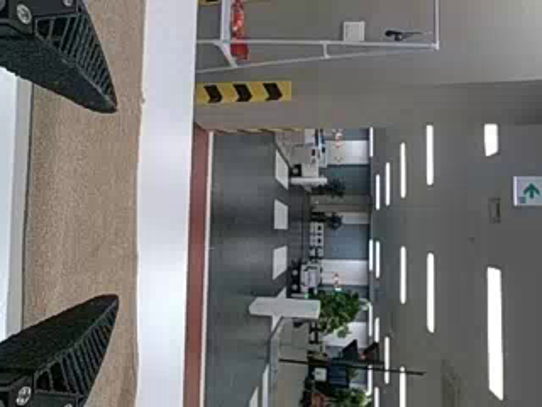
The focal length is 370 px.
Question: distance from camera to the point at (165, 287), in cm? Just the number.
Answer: 55.2

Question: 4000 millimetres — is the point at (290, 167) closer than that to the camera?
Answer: no

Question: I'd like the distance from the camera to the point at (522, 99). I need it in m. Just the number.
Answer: 2.200

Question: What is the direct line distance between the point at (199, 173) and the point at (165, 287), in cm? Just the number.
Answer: 251.5

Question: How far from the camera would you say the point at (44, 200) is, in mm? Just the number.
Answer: 303

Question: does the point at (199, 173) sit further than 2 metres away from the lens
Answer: yes

